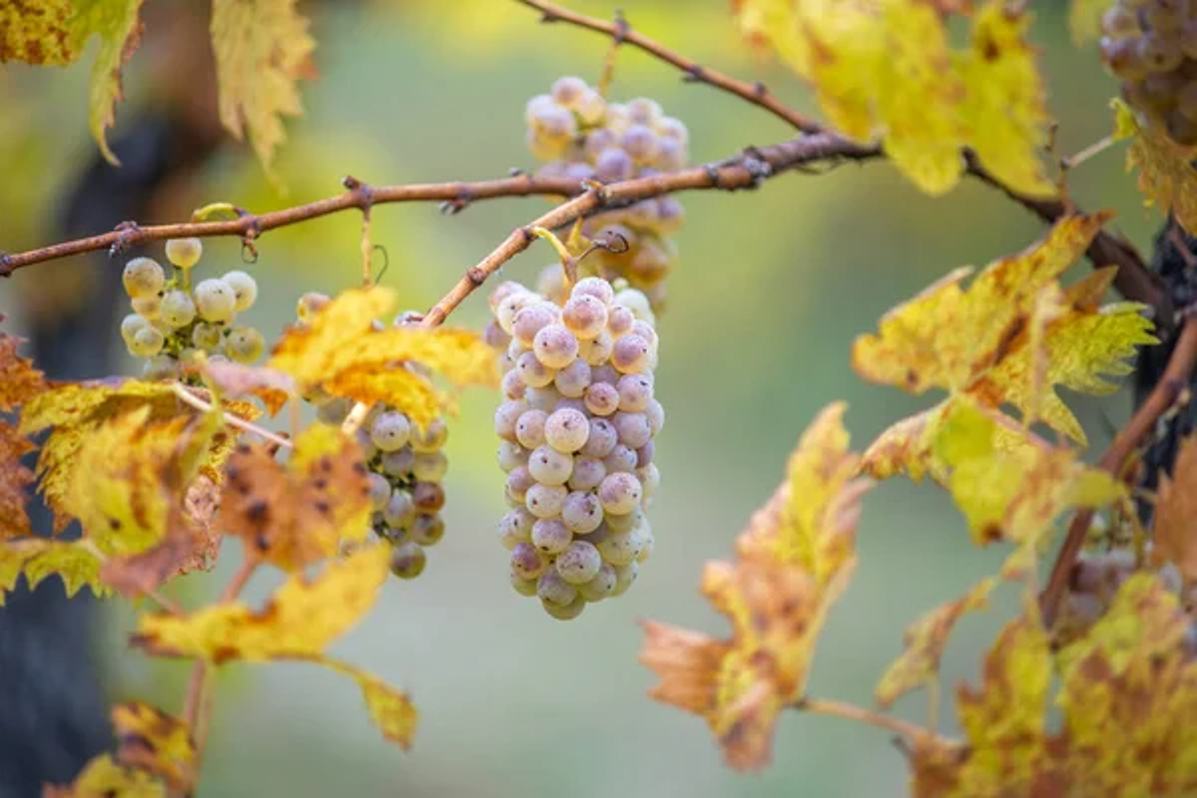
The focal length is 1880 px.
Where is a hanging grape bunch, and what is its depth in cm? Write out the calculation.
Pixel: (575, 441)
Endpoints: (575, 617), (579, 282)
Span in pixels = √((579 - 575)² + (617 - 282)²) = 335 px
True span ≈ 14.9 cm
Distance from the camera = focal length × true span / span in pixels = 1880 × 14.9 / 335 = 83.6 cm
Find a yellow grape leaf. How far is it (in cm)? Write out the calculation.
Pixel: (769, 601)
Endpoints: (709, 725), (840, 405)
Span in pixels = √((840 - 709)² + (725 - 405)²) = 346 px
True span ≈ 12.5 cm
Distance from the camera = focal length × true span / span in pixels = 1880 × 12.5 / 346 = 67.9 cm
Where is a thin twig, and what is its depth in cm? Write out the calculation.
Pixel: (860, 717)
Endpoints: (798, 701), (926, 733)
Span in pixels = √((926 - 798)² + (733 - 701)²) = 132 px
True span ≈ 4.5 cm
Distance from the camera = focal length × true span / span in pixels = 1880 × 4.5 / 132 = 64.1 cm
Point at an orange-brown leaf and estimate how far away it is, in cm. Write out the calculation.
Pixel: (298, 499)
Endpoints: (218, 523), (366, 477)
Span in pixels = √((366 - 218)² + (523 - 477)²) = 155 px
True span ≈ 5.5 cm
Distance from the camera = focal length × true span / span in pixels = 1880 × 5.5 / 155 = 66.7 cm
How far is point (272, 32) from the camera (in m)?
1.03
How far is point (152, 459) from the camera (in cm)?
68.2
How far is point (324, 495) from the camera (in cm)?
67.0
